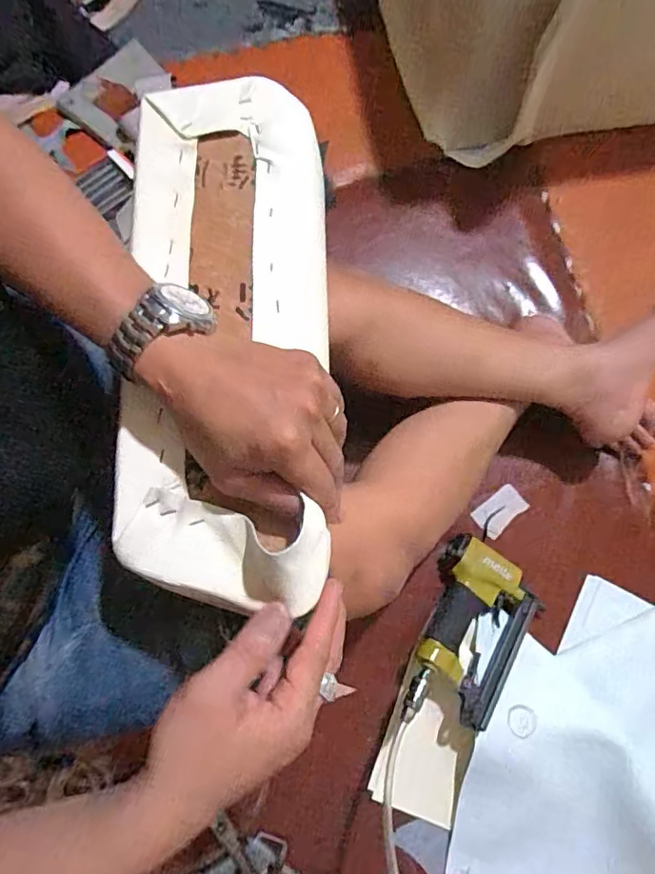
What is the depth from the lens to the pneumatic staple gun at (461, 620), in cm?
65.6
